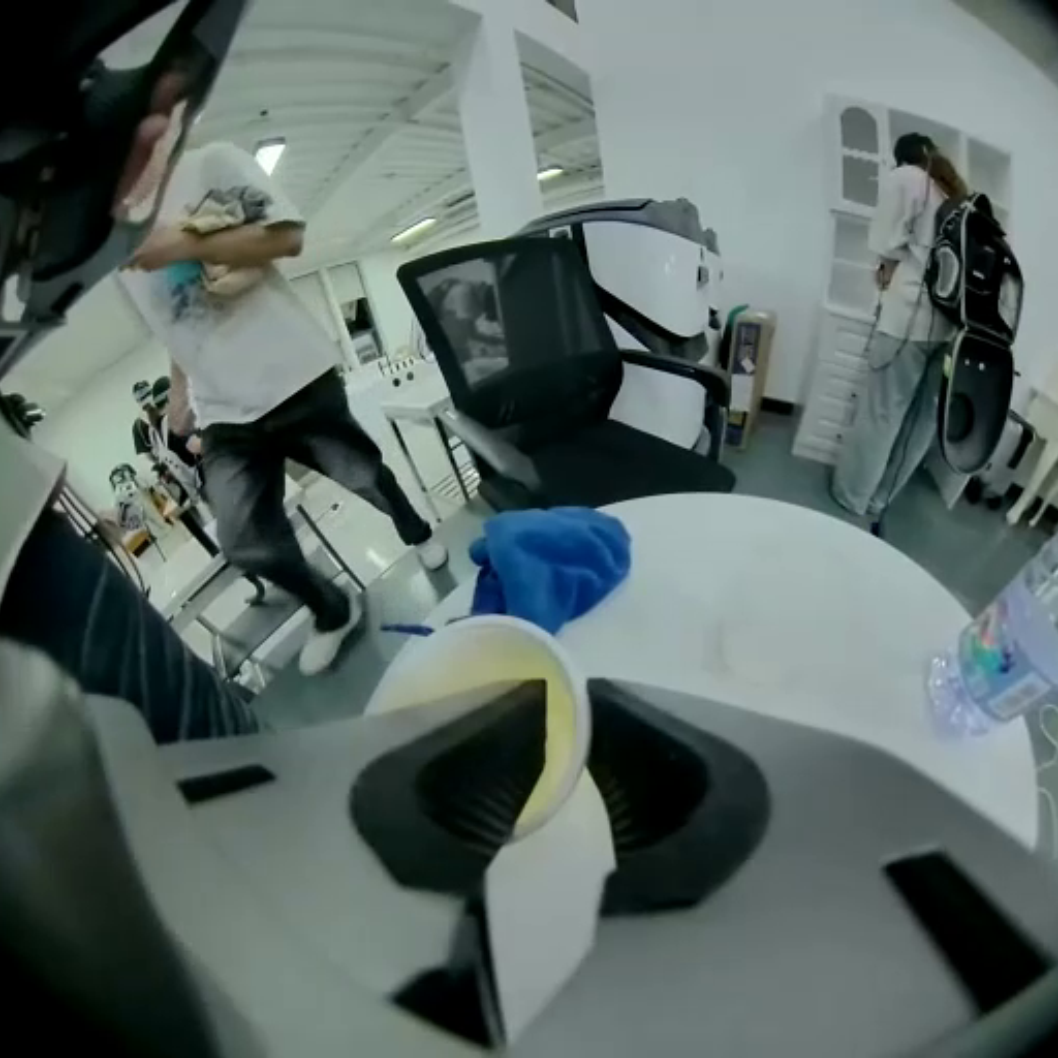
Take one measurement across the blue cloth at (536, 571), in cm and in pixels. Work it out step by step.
Actual span ≈ 11.2 cm
Endpoints: (479, 574), (629, 568)
Span in pixels = √((629 - 479)² + (574 - 568)²) = 150 px
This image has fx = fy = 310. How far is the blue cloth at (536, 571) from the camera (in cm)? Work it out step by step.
Depth = focal length · actual span / span in pixels = 310 · 11.2 / 150 = 23.1 cm
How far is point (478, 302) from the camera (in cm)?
60.7
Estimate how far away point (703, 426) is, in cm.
118.8
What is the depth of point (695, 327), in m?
0.834
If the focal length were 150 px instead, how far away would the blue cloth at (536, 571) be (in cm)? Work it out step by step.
Depth = focal length · actual span / span in pixels = 150 · 11.2 / 150 = 11.2 cm
